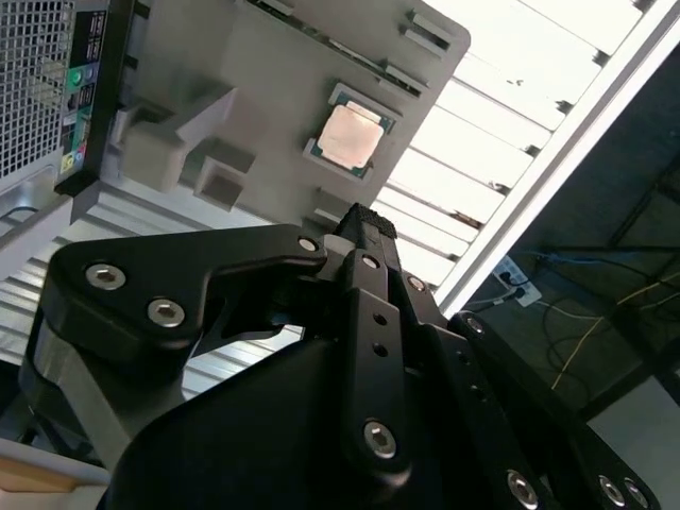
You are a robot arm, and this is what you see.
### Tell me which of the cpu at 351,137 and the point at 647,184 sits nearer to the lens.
the cpu at 351,137

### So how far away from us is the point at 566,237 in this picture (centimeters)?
129.0 centimeters

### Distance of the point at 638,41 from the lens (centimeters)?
30.3 centimeters

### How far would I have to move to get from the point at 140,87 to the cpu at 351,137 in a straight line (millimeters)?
172 millimeters

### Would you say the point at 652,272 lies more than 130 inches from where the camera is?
nope

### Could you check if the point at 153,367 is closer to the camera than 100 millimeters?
yep

